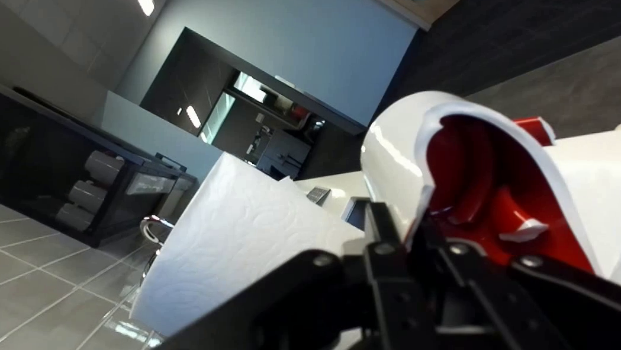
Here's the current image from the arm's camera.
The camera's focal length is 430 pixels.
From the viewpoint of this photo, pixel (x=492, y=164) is 0.19m away.
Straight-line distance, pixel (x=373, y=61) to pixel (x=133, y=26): 2.29m.
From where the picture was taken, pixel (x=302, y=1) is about 4.36m away.
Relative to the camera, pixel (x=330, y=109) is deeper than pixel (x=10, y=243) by 3.36m.
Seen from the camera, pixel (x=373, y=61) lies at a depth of 4.51m.
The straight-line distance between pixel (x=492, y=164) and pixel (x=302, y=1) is 4.51m.
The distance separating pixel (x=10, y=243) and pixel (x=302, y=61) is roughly 3.59m.
